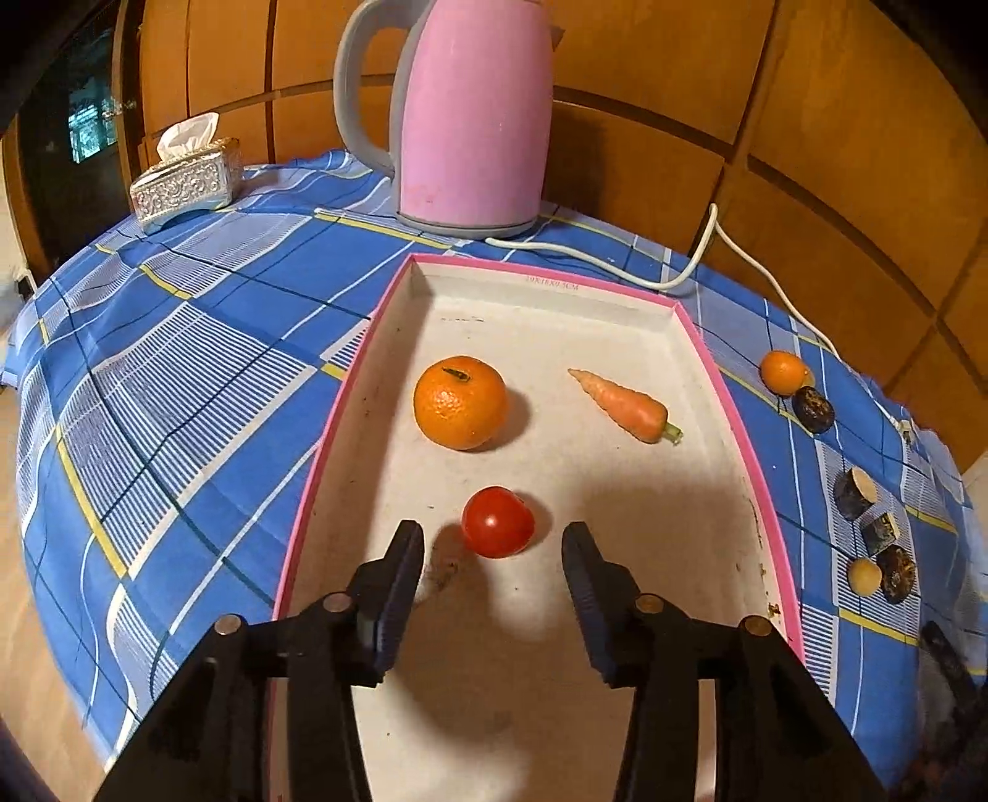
which one closer to camera, the pink kettle located at (472, 118) or the pink-rimmed white tray located at (322, 456)?

pink-rimmed white tray

the depth at the carrot located at (623, 405) (inches)?

7.2

Tell me if the red tomato located at (498, 522) would slide into a 2 inches opening without touching the sides. True or false?

true

Determine the distance from the pink-rimmed white tray located at (322, 456) to the red tomato located at (498, 522). (in inches)

2.6

